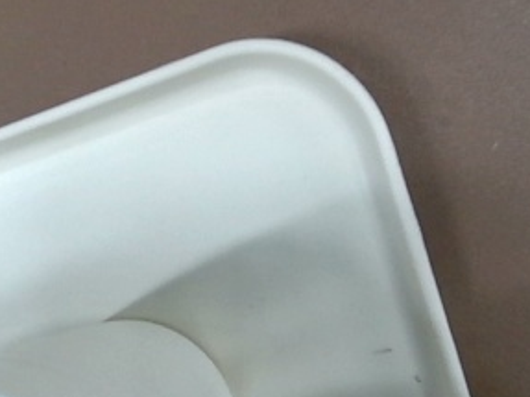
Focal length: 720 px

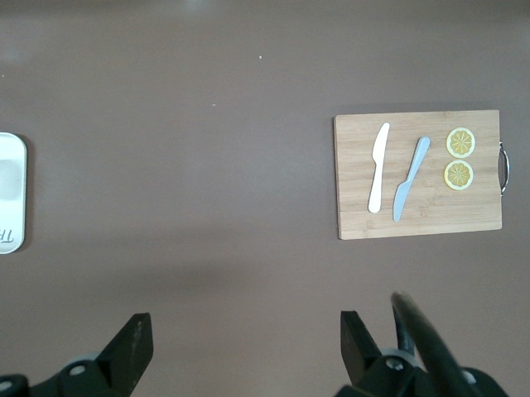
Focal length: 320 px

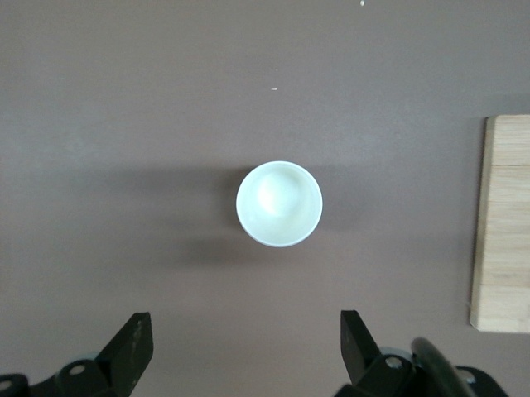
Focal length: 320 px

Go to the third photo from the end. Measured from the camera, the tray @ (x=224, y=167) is 18.7 cm away.
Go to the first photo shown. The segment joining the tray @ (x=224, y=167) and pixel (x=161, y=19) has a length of 4.4 cm.
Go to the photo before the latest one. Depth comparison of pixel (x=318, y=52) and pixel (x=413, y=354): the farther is pixel (x=318, y=52).
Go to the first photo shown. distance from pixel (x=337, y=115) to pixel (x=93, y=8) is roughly 7.4 cm
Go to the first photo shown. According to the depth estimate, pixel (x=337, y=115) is 17.9 cm from the camera.
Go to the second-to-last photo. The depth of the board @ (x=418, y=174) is 62.1 cm.
